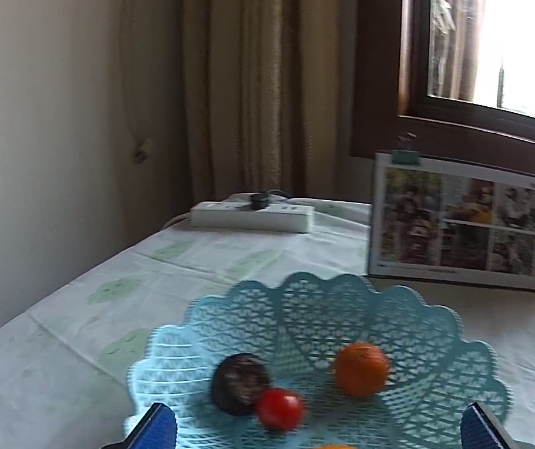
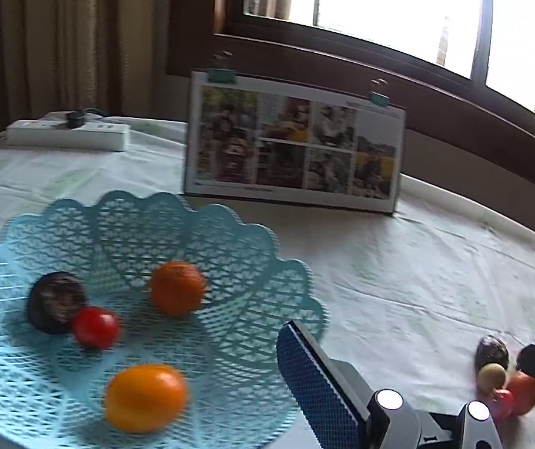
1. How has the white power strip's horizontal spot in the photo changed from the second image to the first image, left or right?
right
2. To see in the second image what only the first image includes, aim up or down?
up
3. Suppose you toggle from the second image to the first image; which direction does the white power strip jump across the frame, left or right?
right
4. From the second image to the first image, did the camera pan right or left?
left
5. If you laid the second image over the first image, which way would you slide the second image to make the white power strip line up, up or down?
down
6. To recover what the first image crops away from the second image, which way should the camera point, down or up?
down
